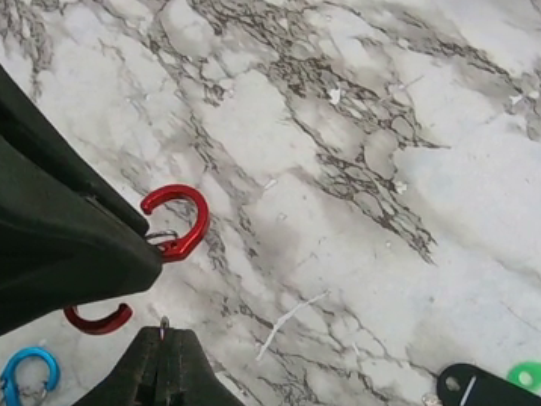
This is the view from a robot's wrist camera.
Query: Depth reading at the spot at (460, 49)? Round it.
Result: 32 centimetres
Query: How far does the spot at (67, 326) lie from the point of view of this shot? Round it.
Result: 24 centimetres
Query: Quick sanity check: the spot at (6, 46) more than 20 centimetres out from the camera? Yes or no?
Result: Yes
Query: distance from camera to the spot at (105, 228)? Round it.
Result: 12 centimetres
Query: At what distance from the camera does the spot at (520, 347) appear? Round it.
Result: 26 centimetres
